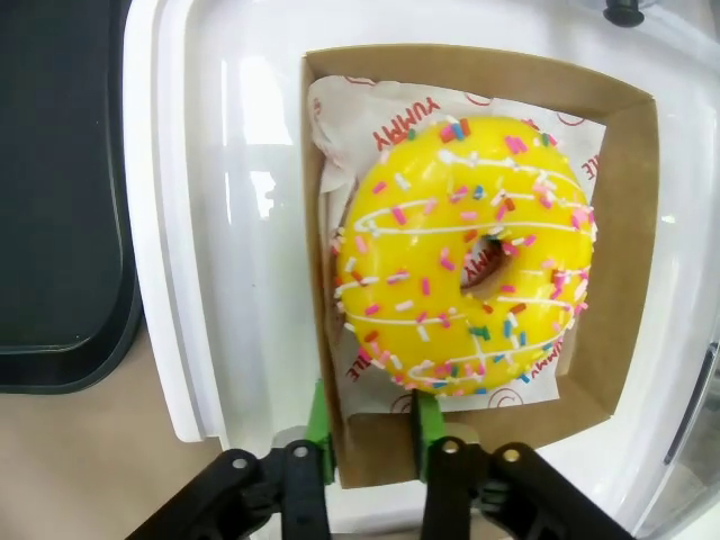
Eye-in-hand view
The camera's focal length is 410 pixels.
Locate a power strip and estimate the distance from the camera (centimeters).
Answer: There isn't a power strip in this view.
For this image, is the spot at [73, 242] less than 7 cm away from the camera? Yes or no?
Answer: no
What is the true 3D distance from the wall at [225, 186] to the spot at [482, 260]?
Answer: This photo doesn't show any wall.
Locate the cardboard holder with one point.
Answer: [624, 260]
What's the depth to the spot at [226, 116]?
Answer: 11.5 cm
